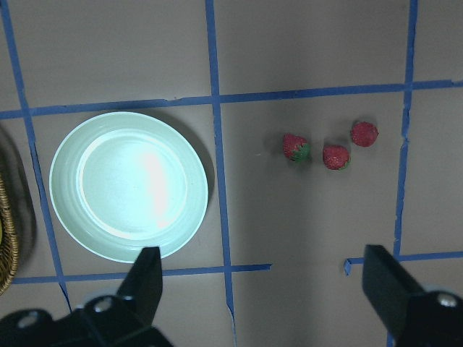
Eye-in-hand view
Determine how far the end effector tips are from the plate at (129, 183). (in cm) -> 32.4 centimetres.
